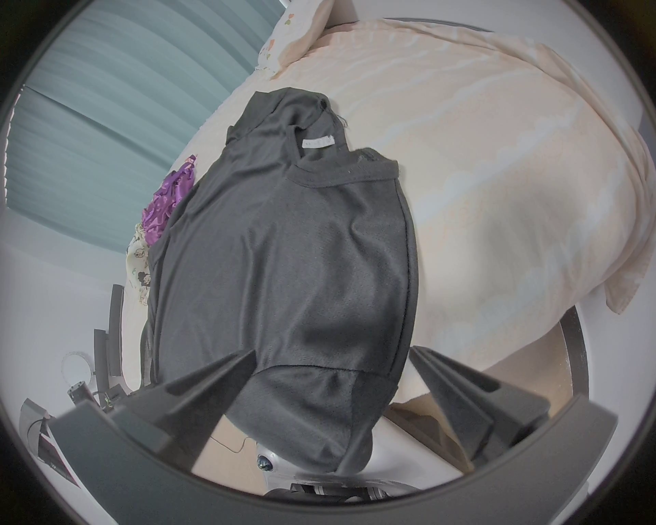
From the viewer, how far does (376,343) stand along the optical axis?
0.097m

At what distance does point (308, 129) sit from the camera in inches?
7.37

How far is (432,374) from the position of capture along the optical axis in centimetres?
6.7

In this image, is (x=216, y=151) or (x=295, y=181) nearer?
(x=295, y=181)

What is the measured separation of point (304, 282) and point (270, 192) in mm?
114

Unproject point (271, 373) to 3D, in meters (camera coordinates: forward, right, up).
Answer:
(0.112, -0.040, -0.079)

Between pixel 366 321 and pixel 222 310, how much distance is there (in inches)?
6.05

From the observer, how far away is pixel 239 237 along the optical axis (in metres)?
0.185

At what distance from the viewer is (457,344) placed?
0.078 m

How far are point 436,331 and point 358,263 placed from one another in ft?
0.201

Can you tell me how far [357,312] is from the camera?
3.97 inches

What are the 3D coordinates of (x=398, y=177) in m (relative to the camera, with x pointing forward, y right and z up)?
(0.118, 0.052, 0.063)

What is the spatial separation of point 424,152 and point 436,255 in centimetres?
8.3

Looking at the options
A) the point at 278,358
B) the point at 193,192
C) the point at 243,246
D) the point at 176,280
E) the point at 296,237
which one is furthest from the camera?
the point at 193,192

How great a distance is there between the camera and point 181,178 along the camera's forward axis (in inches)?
15.82

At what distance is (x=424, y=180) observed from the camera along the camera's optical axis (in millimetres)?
108

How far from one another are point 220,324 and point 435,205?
218 millimetres

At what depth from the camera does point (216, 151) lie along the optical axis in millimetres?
378

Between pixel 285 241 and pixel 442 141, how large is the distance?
15.3 cm

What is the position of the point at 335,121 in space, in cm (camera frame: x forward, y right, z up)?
(16.6, 0.9, 15.7)

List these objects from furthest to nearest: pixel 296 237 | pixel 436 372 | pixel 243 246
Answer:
1. pixel 243 246
2. pixel 296 237
3. pixel 436 372

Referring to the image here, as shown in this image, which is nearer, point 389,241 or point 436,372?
point 436,372

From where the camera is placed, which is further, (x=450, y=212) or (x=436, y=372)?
(x=450, y=212)
